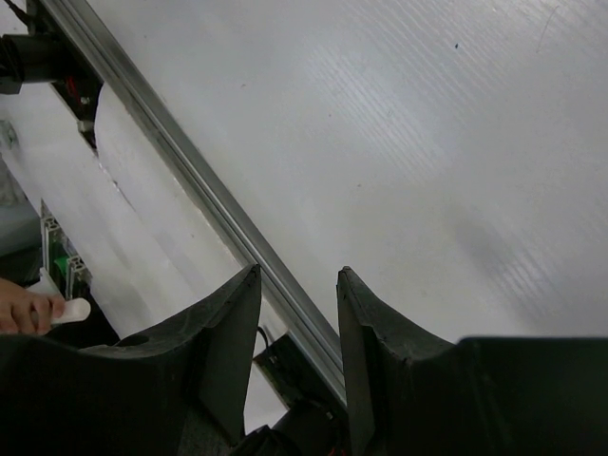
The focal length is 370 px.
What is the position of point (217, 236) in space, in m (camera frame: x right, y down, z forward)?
(-0.114, 0.013, 0.445)

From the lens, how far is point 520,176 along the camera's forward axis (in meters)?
0.23

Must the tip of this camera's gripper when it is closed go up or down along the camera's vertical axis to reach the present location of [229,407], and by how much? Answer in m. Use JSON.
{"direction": "down", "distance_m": 0.028}

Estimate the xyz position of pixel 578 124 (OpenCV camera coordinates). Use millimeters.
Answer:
(143, -54, 199)

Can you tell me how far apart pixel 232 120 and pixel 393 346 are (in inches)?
13.29

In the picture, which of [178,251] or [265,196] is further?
[178,251]

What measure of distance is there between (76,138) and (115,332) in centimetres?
54.0

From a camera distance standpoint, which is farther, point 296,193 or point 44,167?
point 44,167

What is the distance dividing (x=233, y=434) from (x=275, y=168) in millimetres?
275

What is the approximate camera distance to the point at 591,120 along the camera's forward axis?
0.20m

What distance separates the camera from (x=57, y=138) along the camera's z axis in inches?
26.70

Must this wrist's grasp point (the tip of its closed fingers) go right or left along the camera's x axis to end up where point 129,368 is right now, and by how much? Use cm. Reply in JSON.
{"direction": "left", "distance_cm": 1.7}

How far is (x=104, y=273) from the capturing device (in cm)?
77.6

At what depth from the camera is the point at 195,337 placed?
0.08 meters

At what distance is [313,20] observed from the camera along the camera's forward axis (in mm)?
276

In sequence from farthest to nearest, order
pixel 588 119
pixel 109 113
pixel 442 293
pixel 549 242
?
pixel 109 113 > pixel 442 293 > pixel 549 242 > pixel 588 119

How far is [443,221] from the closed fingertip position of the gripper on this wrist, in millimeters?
155

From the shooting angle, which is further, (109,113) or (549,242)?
(109,113)

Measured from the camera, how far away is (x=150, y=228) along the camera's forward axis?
21.93 inches

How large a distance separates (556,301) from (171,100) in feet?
1.36

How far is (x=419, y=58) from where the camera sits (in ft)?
0.78

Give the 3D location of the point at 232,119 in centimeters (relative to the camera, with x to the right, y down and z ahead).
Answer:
(-7.9, -10.5, 36.8)

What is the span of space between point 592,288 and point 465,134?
4.72 inches

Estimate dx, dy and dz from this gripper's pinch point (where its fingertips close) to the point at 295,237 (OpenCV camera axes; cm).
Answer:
(-1.0, -0.8, 22.0)

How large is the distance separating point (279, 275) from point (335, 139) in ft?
0.57

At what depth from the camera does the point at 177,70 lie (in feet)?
1.30

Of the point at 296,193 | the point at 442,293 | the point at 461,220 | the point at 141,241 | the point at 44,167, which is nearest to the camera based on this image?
the point at 461,220
